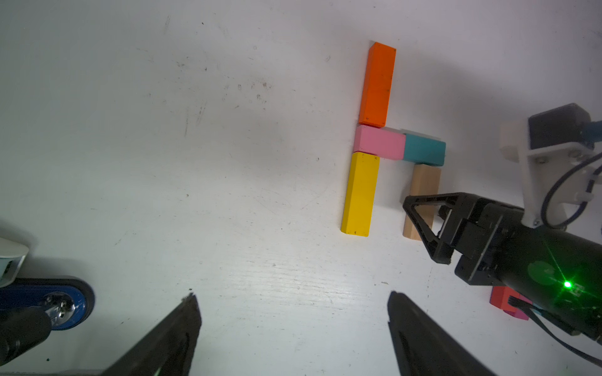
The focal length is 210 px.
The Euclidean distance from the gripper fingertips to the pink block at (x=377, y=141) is 19.9 centimetres.
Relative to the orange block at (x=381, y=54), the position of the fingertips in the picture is lower.
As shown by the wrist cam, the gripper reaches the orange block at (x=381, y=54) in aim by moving up.
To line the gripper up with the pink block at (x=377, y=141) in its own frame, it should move 9.1 centimetres right and 2.1 centimetres up.
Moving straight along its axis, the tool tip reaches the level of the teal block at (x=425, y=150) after 18.5 centimetres.
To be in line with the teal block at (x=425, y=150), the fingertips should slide 15.5 centimetres right.
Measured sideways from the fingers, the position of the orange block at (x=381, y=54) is 9.6 centimetres right.
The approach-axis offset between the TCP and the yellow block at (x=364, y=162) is 16.3 centimetres.
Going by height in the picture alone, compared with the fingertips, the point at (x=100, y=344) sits lower.
